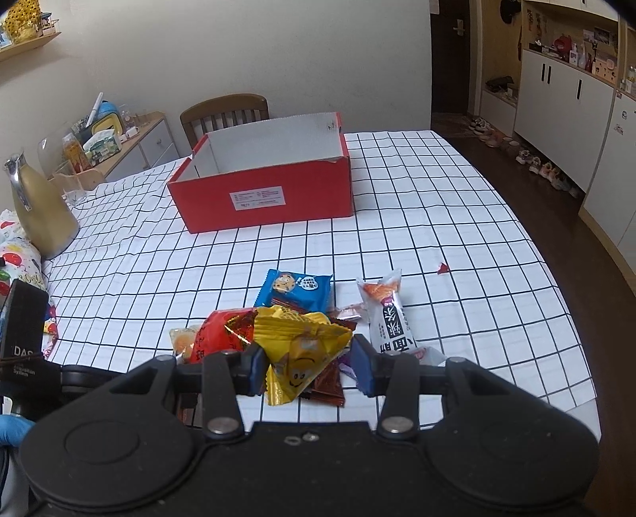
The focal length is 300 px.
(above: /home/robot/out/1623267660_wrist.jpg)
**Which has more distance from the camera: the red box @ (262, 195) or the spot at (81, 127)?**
the spot at (81, 127)

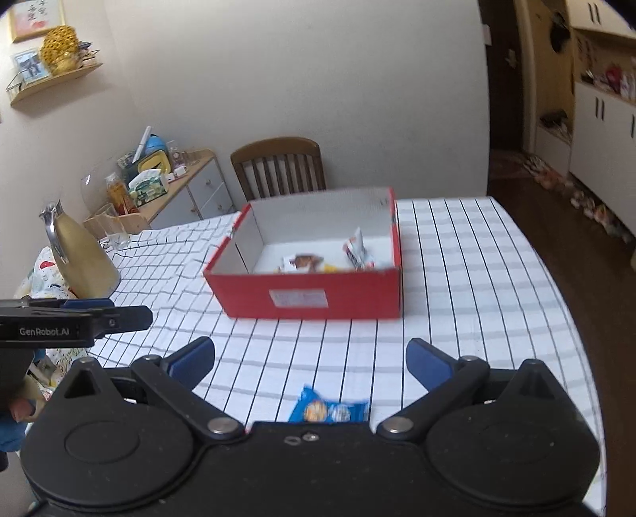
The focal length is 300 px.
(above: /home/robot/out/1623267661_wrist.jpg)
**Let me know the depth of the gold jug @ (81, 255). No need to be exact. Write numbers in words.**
five hundred thirty-six millimetres

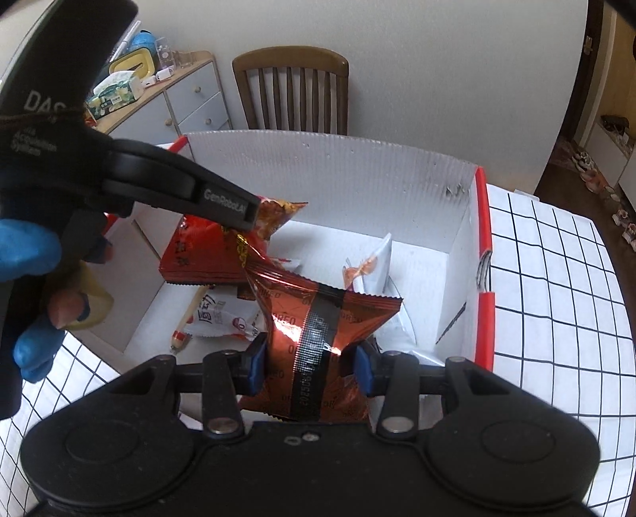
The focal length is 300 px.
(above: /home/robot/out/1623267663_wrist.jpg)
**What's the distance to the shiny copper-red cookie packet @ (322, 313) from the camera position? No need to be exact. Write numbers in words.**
one hundred eighteen millimetres

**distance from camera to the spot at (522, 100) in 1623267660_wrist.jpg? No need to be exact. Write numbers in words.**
one thousand six hundred twenty-four millimetres

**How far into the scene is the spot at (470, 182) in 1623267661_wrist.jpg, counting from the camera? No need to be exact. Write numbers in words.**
one thousand one hundred ninety-three millimetres

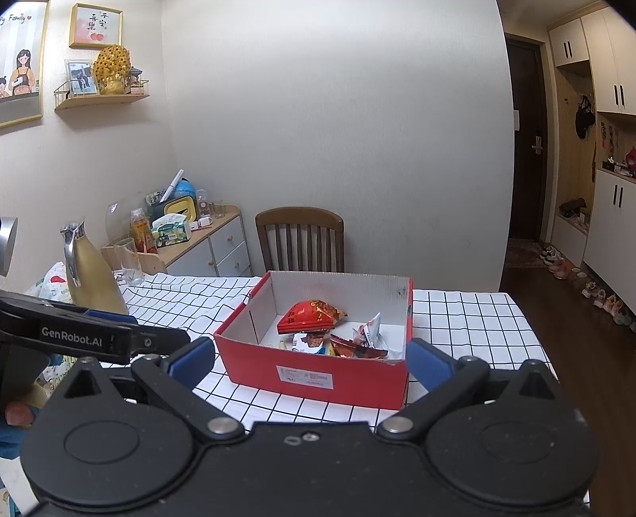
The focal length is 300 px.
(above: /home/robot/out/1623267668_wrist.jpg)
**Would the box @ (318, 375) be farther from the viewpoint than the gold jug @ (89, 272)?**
nope

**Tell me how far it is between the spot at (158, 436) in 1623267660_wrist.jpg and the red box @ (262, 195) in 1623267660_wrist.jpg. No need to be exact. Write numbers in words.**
three hundred ninety-two millimetres

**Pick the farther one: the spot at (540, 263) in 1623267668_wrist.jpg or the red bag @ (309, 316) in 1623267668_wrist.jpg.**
the spot at (540, 263) in 1623267668_wrist.jpg

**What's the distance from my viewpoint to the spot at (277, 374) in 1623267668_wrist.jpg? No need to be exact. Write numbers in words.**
three hundred ninety-three millimetres

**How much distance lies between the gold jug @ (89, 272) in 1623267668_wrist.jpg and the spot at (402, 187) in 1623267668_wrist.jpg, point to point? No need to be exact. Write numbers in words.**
one thousand one hundred thirty-six millimetres

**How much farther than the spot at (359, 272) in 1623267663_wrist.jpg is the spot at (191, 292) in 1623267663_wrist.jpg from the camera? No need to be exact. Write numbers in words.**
sixty-nine millimetres

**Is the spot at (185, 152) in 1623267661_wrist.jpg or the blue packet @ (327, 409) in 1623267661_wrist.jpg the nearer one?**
the blue packet @ (327, 409) in 1623267661_wrist.jpg

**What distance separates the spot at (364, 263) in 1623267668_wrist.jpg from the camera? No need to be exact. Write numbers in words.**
one thousand three hundred fifty-one millimetres

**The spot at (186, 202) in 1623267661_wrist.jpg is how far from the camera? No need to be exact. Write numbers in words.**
one thousand forty-one millimetres

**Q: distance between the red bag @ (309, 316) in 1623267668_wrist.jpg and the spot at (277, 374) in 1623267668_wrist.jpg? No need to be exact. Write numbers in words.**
one hundred thirty-five millimetres

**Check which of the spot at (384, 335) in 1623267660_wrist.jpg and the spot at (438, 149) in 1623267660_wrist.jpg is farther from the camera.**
the spot at (438, 149) in 1623267660_wrist.jpg

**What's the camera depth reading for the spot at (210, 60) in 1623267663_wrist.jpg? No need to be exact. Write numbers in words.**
eight hundred fourteen millimetres

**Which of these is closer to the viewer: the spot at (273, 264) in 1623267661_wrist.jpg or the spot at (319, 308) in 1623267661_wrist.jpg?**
the spot at (319, 308) in 1623267661_wrist.jpg

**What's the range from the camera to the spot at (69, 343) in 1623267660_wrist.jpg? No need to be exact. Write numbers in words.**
three hundred forty-three millimetres

